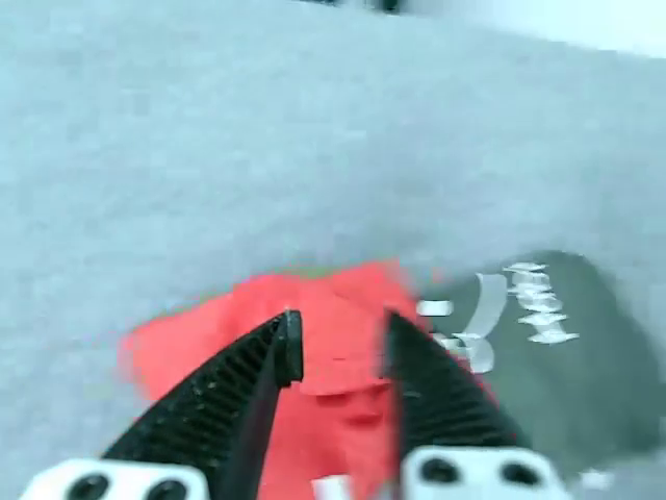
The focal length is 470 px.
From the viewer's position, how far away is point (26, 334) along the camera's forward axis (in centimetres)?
25.9

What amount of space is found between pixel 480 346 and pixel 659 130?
28.8 cm

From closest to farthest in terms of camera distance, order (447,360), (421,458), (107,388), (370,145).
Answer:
(421,458) → (447,360) → (107,388) → (370,145)

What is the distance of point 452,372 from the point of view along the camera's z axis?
0.339ft

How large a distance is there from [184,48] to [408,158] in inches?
6.86

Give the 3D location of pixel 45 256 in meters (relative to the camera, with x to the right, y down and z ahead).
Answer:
(-0.157, 0.007, 0.271)

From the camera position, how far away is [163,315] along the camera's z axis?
276 mm

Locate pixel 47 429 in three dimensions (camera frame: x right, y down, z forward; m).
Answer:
(-0.142, 0.096, 0.246)

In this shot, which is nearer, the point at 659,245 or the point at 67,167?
the point at 67,167

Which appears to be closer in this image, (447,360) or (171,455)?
(171,455)

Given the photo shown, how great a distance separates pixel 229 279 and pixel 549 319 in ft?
0.705

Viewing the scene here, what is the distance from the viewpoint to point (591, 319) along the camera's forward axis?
0.330 meters

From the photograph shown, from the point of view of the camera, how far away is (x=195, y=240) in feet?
0.956

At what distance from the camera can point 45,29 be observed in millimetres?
305

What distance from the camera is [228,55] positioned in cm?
33.2

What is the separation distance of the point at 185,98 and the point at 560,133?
0.298m

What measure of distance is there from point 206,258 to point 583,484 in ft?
0.940

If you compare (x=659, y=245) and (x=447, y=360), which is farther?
(x=659, y=245)

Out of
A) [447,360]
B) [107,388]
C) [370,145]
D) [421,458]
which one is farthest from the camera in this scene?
[370,145]

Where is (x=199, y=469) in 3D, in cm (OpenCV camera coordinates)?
(-2.0, 3.6, 7.7)

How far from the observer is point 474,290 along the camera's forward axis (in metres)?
0.317

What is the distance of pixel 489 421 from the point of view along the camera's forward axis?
88 mm

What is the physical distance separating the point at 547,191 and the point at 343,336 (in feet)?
0.676
